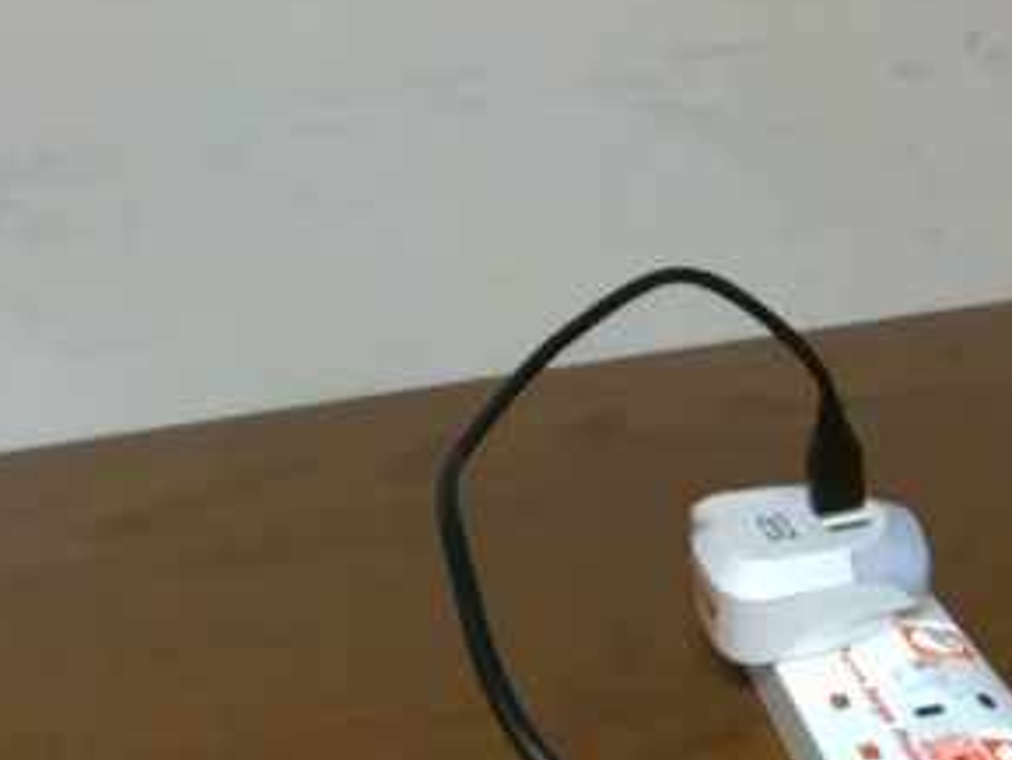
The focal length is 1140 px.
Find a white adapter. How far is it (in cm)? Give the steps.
Location: (810, 579)
Edges: (699, 583), (929, 560)
Span in the image = √((929 − 699)² + (583 − 560)²) = 231 px
Real span ≈ 7.0 cm
Distance from the camera = focal length × real span / span in the image = 1140 × 7.0 / 231 = 34.5 cm
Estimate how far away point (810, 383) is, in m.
0.569
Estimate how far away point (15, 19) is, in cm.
50.6
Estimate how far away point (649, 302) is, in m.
0.618
